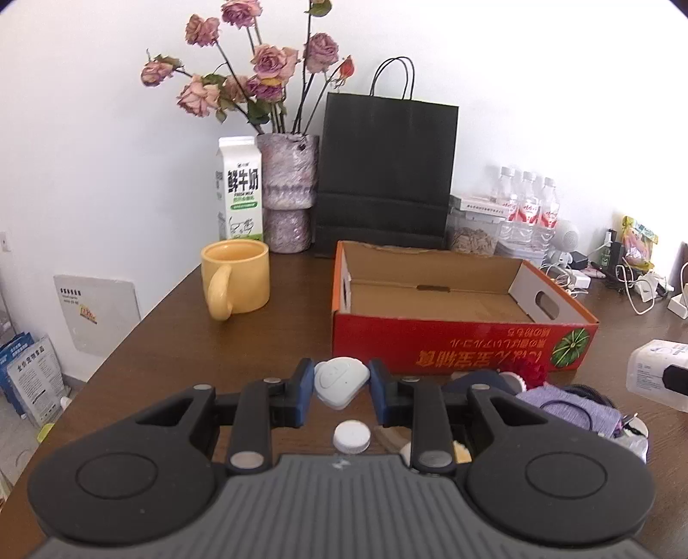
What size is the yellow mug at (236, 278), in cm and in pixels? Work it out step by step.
Real size: about 9.1 cm
Edges: (202, 280), (269, 278)
Apparent size = sqrt((269 - 202)^2 + (280 - 278)^2) = 67 px
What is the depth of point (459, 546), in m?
0.035
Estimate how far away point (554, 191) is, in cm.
63.6
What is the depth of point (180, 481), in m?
0.048
